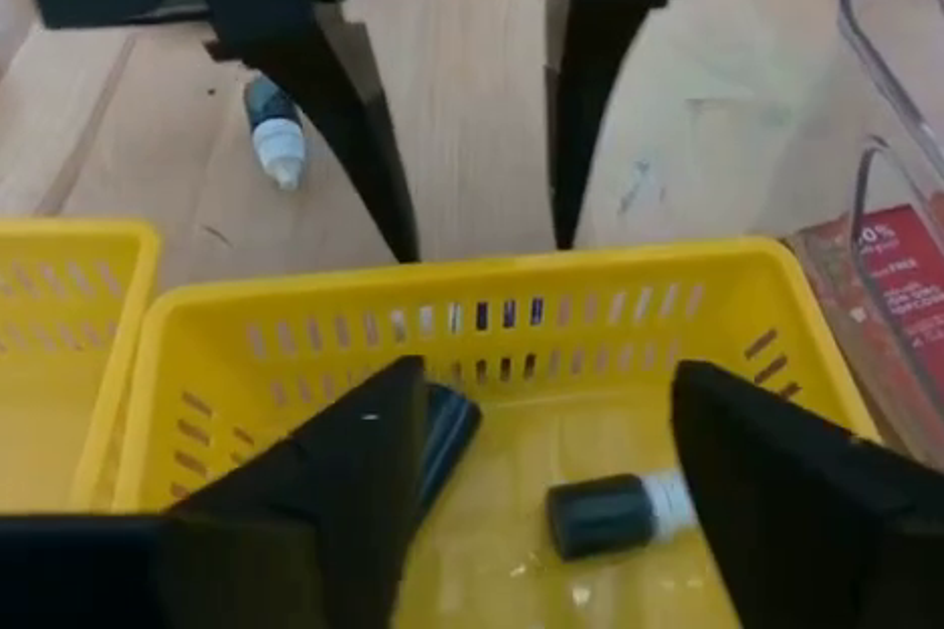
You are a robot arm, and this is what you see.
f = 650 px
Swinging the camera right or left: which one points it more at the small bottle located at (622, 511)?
Right

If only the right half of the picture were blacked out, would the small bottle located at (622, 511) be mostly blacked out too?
Yes

